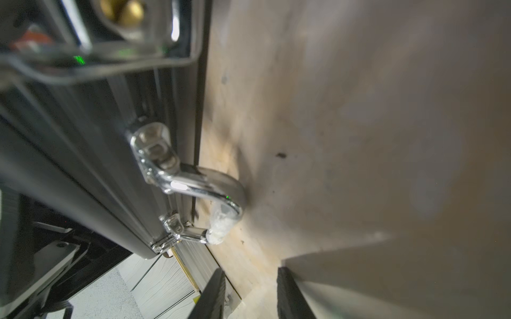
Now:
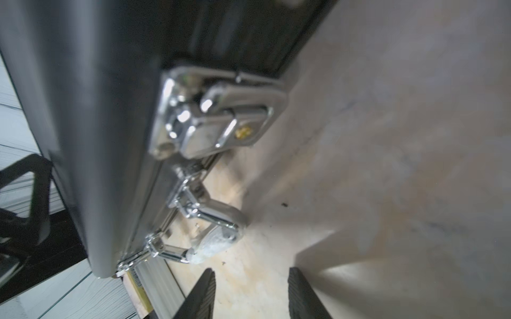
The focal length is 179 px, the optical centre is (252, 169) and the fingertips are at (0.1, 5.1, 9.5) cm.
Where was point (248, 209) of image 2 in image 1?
[245, 175]
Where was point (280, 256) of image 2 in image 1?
[292, 231]
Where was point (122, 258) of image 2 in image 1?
[152, 241]
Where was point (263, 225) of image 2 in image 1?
[265, 191]
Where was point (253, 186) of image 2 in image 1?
[242, 140]
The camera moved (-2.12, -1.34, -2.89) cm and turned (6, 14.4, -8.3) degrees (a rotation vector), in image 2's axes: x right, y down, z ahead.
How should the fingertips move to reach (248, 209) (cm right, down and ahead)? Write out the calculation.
Match in image 1: (245, 175)
Lens distortion: small
Without the rotation = (245, 175) rotated by (-6, -14.4, 8.3) degrees = (196, 190)
Disparity in x = 196 - 248 = -52 px
Pixels from centre = 196 - 252 = -56 px
Depth = (focal length * move right - pixels from centre * move ahead) / disparity = (179 * (-2.12) - (-56) * (-2.89)) / (-52) = (-379.48 - 161.84) / (-52) = -541.32 / (-52) = 10.4 cm
Right of the camera = (x - centre x) * depth / focal length = (248 - 252) * 10.4 / 179 = -0.2 cm
Down from the camera = (y - centre y) * depth / focal length = (209 - 169) * 10.4 / 179 = 2.3 cm
Offset = (right, down, depth) - fingertips = (-0.2, 2.3, 10.4) - (0.1, 5.1, 9.5) = (-0.3, -2.8, 0.9) cm
Between the fingers? no
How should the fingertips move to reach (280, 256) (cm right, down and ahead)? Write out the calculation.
Match in image 1: (292, 231)
Lens distortion: small
Without the rotation = (292, 231) rotated by (-6, -14.4, 8.3) degrees = (236, 254)
Disparity in x = 236 - 280 = -44 px
Pixels from centre = 236 - 252 = -16 px
Depth = (focal length * move right - pixels from centre * move ahead) / disparity = (179 * (-2.12) - (-16) * (-2.89)) / (-44) = (-379.48 - 46.24) / (-44) = -425.72 / (-44) = 9.7 cm
Right of the camera: about 1.5 cm
Down from the camera: about 4.4 cm
Offset = (right, down, depth) - fingertips = (1.5, 4.4, 9.7) - (0.1, 5.1, 9.5) = (1.4, -0.7, 0.2) cm
Between the fingers? yes
